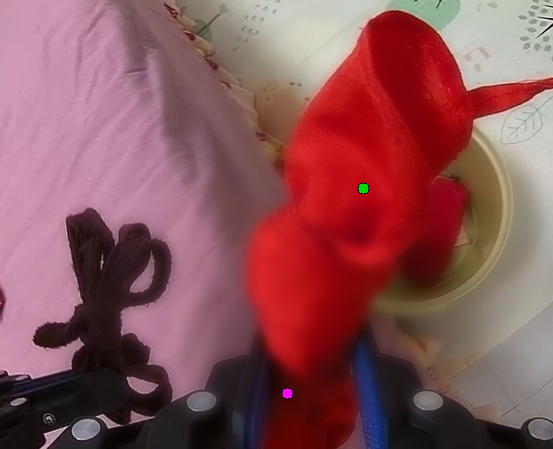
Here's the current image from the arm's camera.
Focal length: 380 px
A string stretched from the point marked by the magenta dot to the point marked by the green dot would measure 6 cm.
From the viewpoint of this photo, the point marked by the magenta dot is 10 cm away.
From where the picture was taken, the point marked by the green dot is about 8 cm away.
